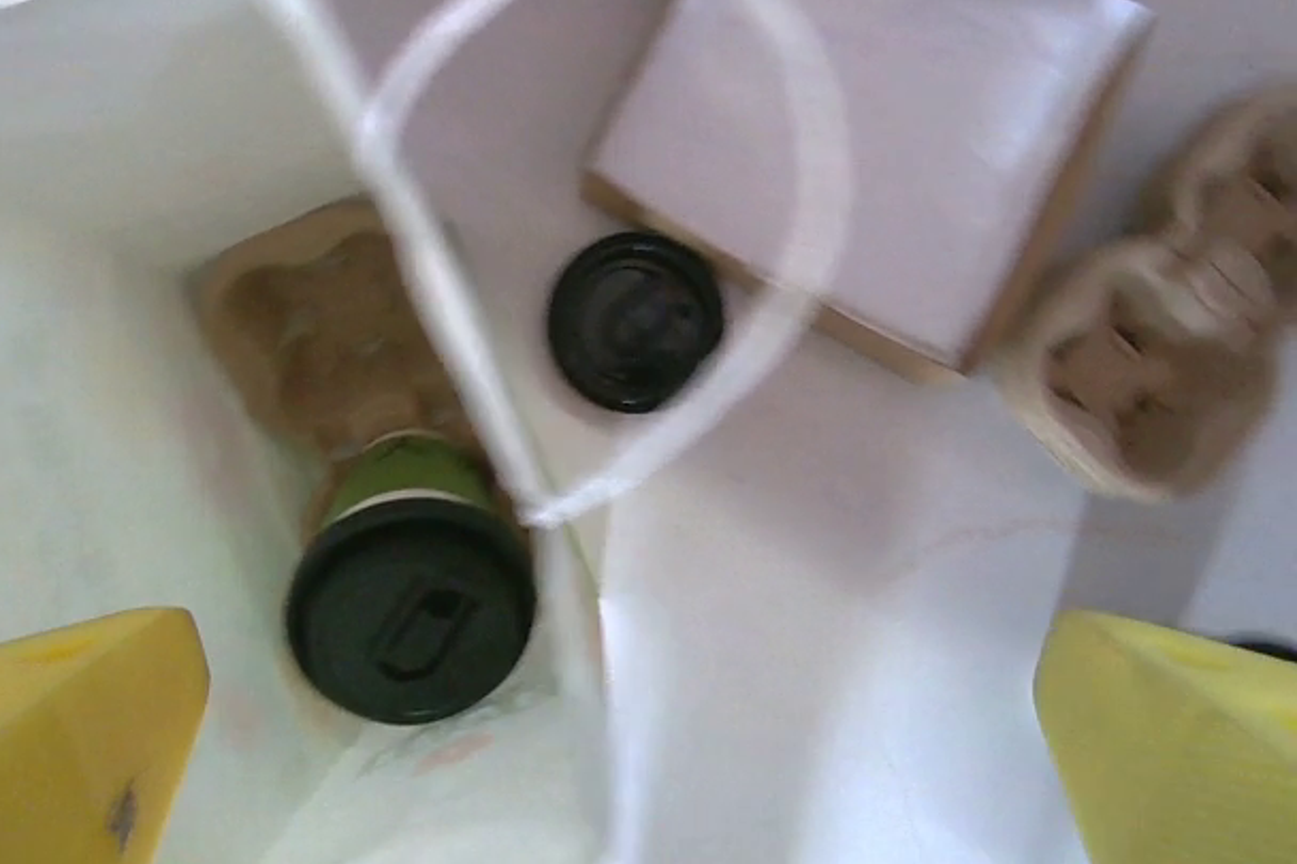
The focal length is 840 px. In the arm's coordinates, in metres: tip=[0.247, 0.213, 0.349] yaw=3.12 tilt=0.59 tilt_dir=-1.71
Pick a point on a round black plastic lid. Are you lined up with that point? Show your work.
Round black plastic lid: at (410, 611)
Going straight down, the gripper lands at: (563, 496)
Error right in the image ≈ -0.053 m
Error up in the image ≈ -0.030 m
Image right, in the arm's axes = (cos(yaw), sin(yaw)) = (cos(3.12), sin(3.12)) = (-1.000, 0.022)
Image up, in the arm's axes = (-sin(yaw), cos(yaw)) = (-0.022, -1.000)
Move = error right × image right + error up × image up = -0.053 × (-1.000, 0.022) + (-0.030) × (-0.022, -1.000) = (0.054, 0.029) m
Target = tip + move = (0.247, 0.213) + (0.054, 0.029) = (0.301, 0.242) m
Distance to move = √(0.054² + 0.029²) = 0.061 m
Lined up (within 0.02 m)? 0.061 ≥ 0.02, so no
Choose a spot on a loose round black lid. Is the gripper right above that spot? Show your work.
Loose round black lid: at (636, 318)
Going straight down, the gripper lands at: (563, 496)
Error right in the image ≈ 0.036 m
Error up in the image ≈ 0.091 m
Image right, in the arm's axes = (cos(yaw), sin(yaw)) = (cos(3.12), sin(3.12)) = (-1.000, 0.022)
Image up, in the arm's axes = (-sin(yaw), cos(yaw)) = (-0.022, -1.000)
Move = error right × image right + error up × image up = 0.036 × (-1.000, 0.022) + 0.091 × (-0.022, -1.000) = (-0.038, -0.090) m
Target = tip + move = (0.247, 0.213) + (-0.038, -0.090) = (0.209, 0.123) m
Distance to move = √((-0.038)² + (-0.090)²) = 0.098 m
Lined up (within 0.02 m)? 0.098 ≥ 0.02, so no
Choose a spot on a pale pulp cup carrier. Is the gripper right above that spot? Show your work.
Pale pulp cup carrier: at (1159, 344)
Going straight down, the gripper lands at: (563, 496)
Error right in the image ≈ 0.289 m
Error up in the image ≈ 0.077 m
Image right, in the arm's axes = (cos(yaw), sin(yaw)) = (cos(3.12), sin(3.12)) = (-1.000, 0.022)
Image up, in the arm's axes = (-sin(yaw), cos(yaw)) = (-0.022, -1.000)
Move = error right × image right + error up × image up = 0.289 × (-1.000, 0.022) + 0.077 × (-0.022, -1.000) = (-0.291, -0.071) m
Target = tip + move = (0.247, 0.213) + (-0.291, -0.071) = (-0.044, 0.142) m
Distance to move = √((-0.291)² + (-0.071)²) = 0.300 m
Lined up (within 0.02 m)? 0.300 ≥ 0.02, so no
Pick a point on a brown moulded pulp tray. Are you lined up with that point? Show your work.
Brown moulded pulp tray: at (316, 323)
Going straight down, the gripper lands at: (563, 496)
Error right in the image ≈ -0.123 m
Error up in the image ≈ 0.084 m
Image right, in the arm's axes = (cos(yaw), sin(yaw)) = (cos(3.12), sin(3.12)) = (-1.000, 0.022)
Image up, in the arm's axes = (-sin(yaw), cos(yaw)) = (-0.022, -1.000)
Move = error right × image right + error up × image up = -0.123 × (-1.000, 0.022) + 0.084 × (-0.022, -1.000) = (0.121, -0.087) m
Target = tip + move = (0.247, 0.213) + (0.121, -0.087) = (0.368, 0.126) m
Distance to move = √(0.121² + (-0.087)²) = 0.149 m
Lined up (within 0.02 m)? 0.149 ≥ 0.02, so no
